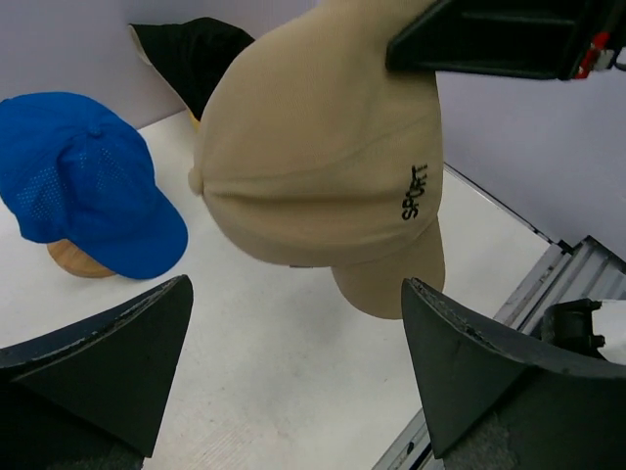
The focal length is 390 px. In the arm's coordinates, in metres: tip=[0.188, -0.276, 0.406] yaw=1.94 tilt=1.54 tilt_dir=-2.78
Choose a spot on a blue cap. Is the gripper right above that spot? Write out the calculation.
Blue cap: at (83, 181)
Where the gripper would land: (268, 449)
Offset right in the picture ≈ -0.233 m
Offset up in the picture ≈ 0.232 m
Picture right, in the arm's axes = (cos(yaw), sin(yaw)) = (cos(1.94), sin(1.94)) = (-0.361, 0.933)
Picture up, in the arm's axes = (-sin(yaw), cos(yaw)) = (-0.933, -0.361)
Move = offset right * picture right + offset up * picture up = -0.233 * (-0.361, 0.933) + 0.232 * (-0.933, -0.361) = (-0.132, -0.301) m
Target = tip + move = (0.188, -0.276) + (-0.132, -0.301) = (0.056, -0.577) m
Distance to move = sqrt((-0.132)^2 + (-0.301)^2) = 0.329 m
Lined up (within 0.02 m)? 0.329 >= 0.02, so no
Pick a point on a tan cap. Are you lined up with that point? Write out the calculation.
Tan cap: at (324, 157)
Where the gripper would land: (268, 449)
Offset right in the picture ≈ 0.009 m
Offset up in the picture ≈ 0.066 m
Picture right, in the arm's axes = (cos(yaw), sin(yaw)) = (cos(1.94), sin(1.94)) = (-0.361, 0.933)
Picture up, in the arm's axes = (-sin(yaw), cos(yaw)) = (-0.933, -0.361)
Move = offset right * picture right + offset up * picture up = 0.009 * (-0.361, 0.933) + 0.066 * (-0.933, -0.361) = (-0.065, -0.015) m
Target = tip + move = (0.188, -0.276) + (-0.065, -0.015) = (0.123, -0.291) m
Distance to move = sqrt((-0.065)^2 + (-0.015)^2) = 0.067 m
Lined up (within 0.02 m)? 0.067 >= 0.02, so no
